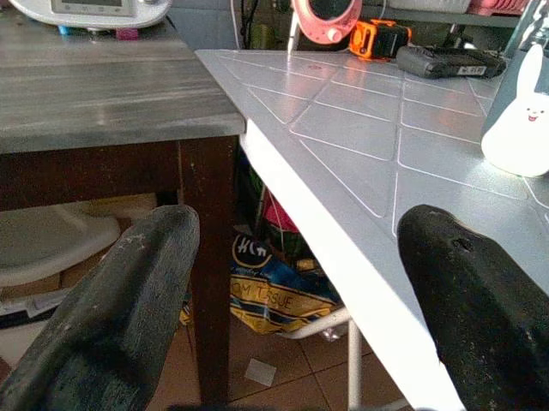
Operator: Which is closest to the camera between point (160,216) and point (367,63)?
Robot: point (160,216)
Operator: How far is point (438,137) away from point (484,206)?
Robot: 12.8 centimeters
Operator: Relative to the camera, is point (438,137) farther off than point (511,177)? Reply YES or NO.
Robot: YES
